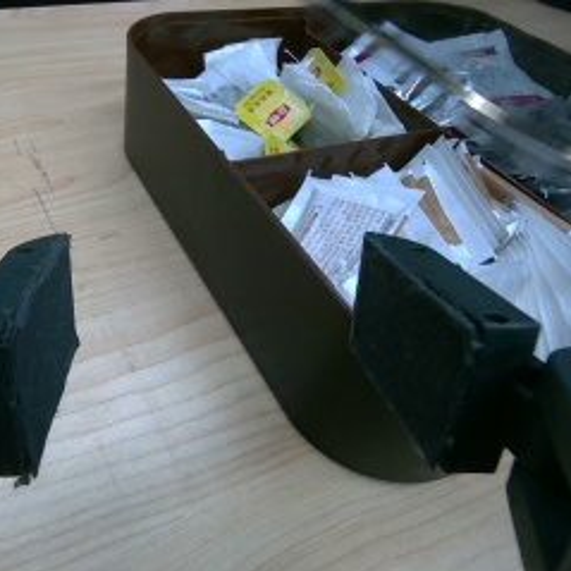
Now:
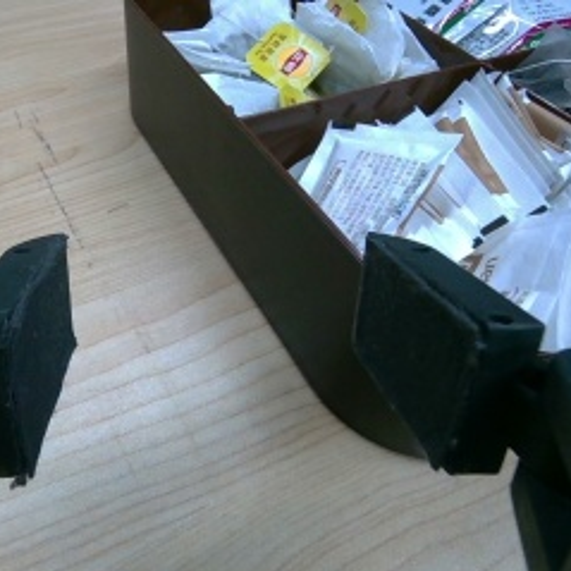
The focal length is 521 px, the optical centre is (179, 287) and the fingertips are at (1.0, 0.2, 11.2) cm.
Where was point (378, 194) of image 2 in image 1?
[350, 238]
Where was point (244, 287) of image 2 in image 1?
[225, 316]
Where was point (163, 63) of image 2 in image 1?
[160, 106]
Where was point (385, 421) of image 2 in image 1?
[357, 438]
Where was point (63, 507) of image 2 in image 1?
[47, 512]
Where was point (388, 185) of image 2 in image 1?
[359, 230]
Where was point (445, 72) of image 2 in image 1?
[411, 135]
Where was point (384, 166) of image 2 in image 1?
[356, 213]
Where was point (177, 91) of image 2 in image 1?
[172, 133]
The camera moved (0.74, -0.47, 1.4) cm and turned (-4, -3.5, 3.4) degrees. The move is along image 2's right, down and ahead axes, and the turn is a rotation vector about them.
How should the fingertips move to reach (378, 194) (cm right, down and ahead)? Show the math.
In image 1: (350, 238)
Lens distortion: small
Without the rotation = (350, 238) rotated by (4, 3.5, -3.4) degrees = (383, 188)
Parallax in y = 188 - 194 = -6 px, too small to triangulate
Depth ≈ 17.7 cm
Right of the camera = (x - centre x) × depth / focal length = (378 - 179) × 17.7 / 521 = 6.8 cm
Down from the camera = (y - centre y) × depth / focal length = (194 - 287) × 17.7 / 521 = -3.2 cm
Offset = (right, down, depth) - fingertips = (6.8, -3.2, 17.7) - (1.0, 0.2, 11.2) = (5.8, -3.4, 6.5) cm
If I closed now, would that point be between the fingertips? no
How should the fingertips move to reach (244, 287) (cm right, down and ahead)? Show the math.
In image 1: (225, 316)
Lens distortion: small
Without the rotation = (225, 316) rotated by (4, 3.5, -3.4) degrees = (258, 276)
Parallax in x = 258 - 244 = 14 px
Pixels from centre = 258 - 179 = 79 px
Depth = (focal length × move right - pixels from centre × move ahead) / parallax = (521 × 0.74 - 79 × 1.4) / 14 = (385.54 - 110.6) / 14 = 274.94 / 14 = 19.6 cm
Right of the camera = (x - centre x) × depth / focal length = (244 - 179) × 19.6 / 521 = 2.4 cm
Down from the camera = (y - centre y) × depth / focal length = (287 - 287) × 19.6 / 521 = 0.0 cm
Offset = (right, down, depth) - fingertips = (2.4, 0.0, 19.6) - (1.0, 0.2, 11.2) = (1.4, -0.2, 8.4) cm
If I closed now, would that point be between the fingertips? no
